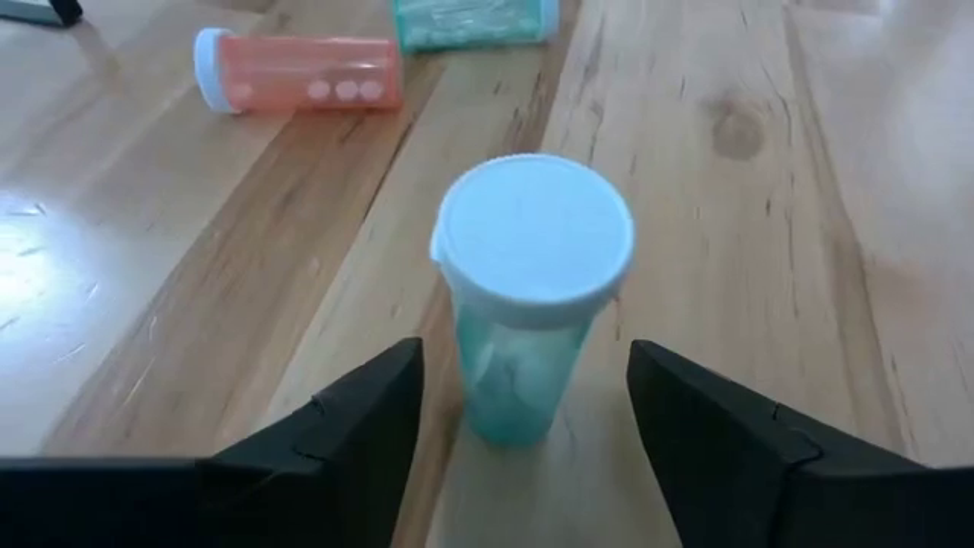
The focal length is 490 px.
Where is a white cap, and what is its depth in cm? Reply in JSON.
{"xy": [533, 242], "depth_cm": 6.3}
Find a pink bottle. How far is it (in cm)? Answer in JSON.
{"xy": [259, 73], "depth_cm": 16.2}
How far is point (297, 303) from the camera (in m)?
0.130
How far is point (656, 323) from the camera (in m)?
0.128
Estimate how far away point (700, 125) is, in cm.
17.3
